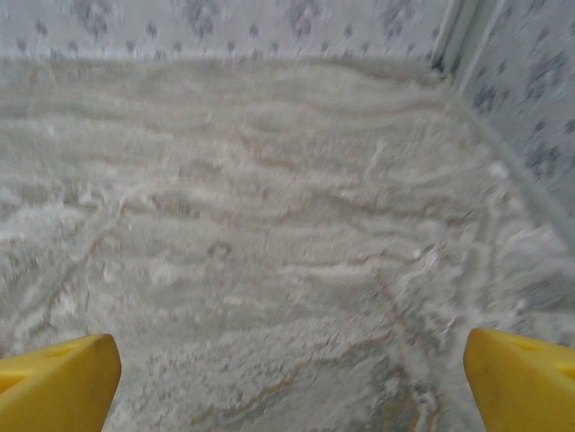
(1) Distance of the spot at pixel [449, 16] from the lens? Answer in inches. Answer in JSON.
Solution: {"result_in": 16.9}
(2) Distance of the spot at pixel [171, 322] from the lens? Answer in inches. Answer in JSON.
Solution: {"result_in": 7.2}
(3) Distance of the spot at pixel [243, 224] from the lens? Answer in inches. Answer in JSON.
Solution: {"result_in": 9.1}
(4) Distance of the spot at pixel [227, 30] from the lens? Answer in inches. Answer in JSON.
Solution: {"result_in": 16.1}
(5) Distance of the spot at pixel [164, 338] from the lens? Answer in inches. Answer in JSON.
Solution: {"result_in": 7.0}
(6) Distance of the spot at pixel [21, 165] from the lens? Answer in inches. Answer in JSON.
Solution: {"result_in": 10.1}
